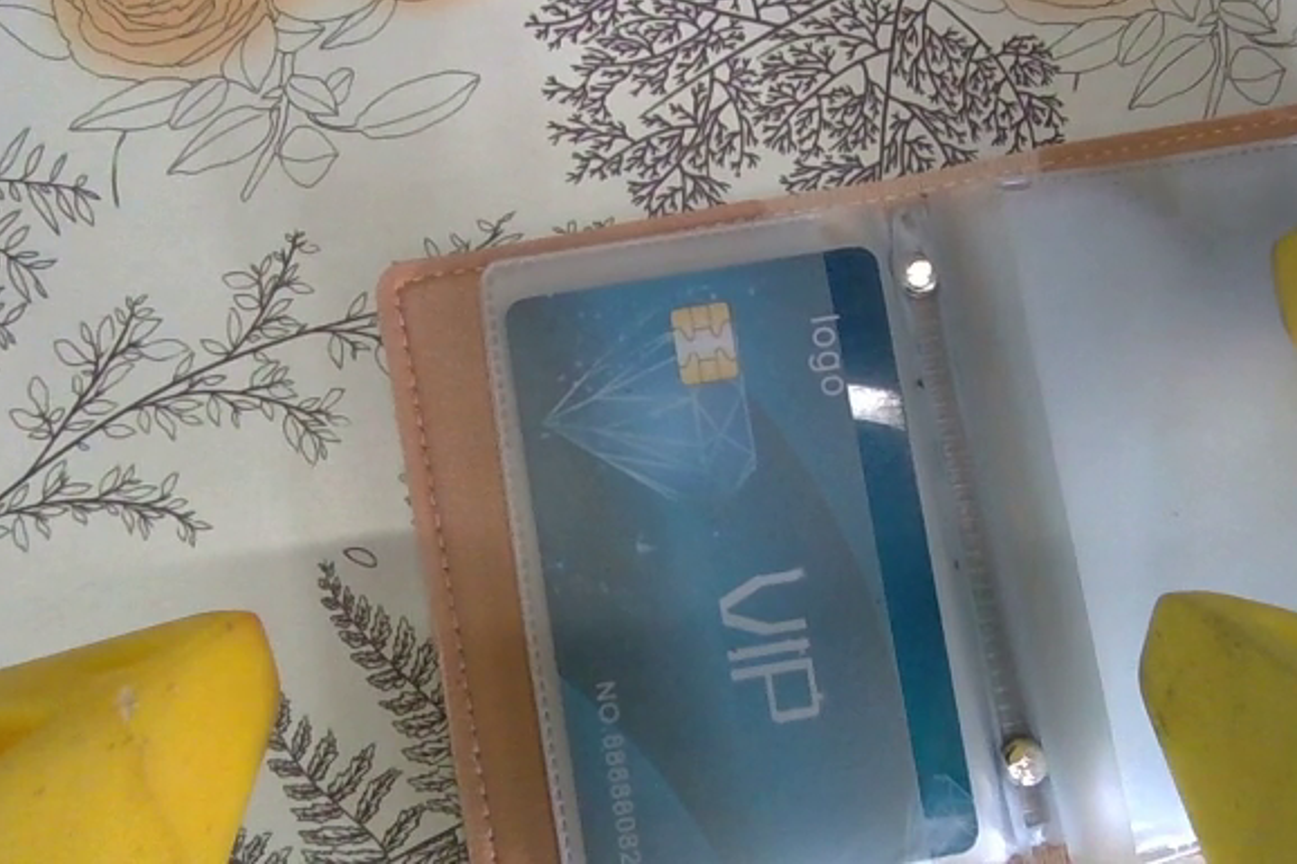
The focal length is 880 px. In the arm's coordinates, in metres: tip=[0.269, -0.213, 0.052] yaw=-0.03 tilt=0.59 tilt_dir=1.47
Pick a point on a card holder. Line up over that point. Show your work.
Card holder: pixel (443, 528)
Spot straight below the gripper: (696, 602)
Offset right in the image ≈ -0.037 m
Offset up in the image ≈ 0.009 m
Image right, in the arm's axes = (cos(yaw), sin(yaw)) = (cos(-0.03), sin(-0.03)) = (1.000, -0.030)
Image up, in the arm's axes = (-sin(yaw), cos(yaw)) = (0.030, 1.000)
Move = offset right * image right + offset up * image up = -0.037 * (1.000, -0.030) + 0.009 * (0.030, 1.000) = (-0.037, 0.010) m
New position = tip + move = (0.269, -0.213) + (-0.037, 0.010) = (0.232, -0.203) m
Length of the move = sqrt((-0.037)^2 + 0.010^2) = 0.038 m
Lined up before the move (within 0.02 m)? 0.038 >= 0.02, so no
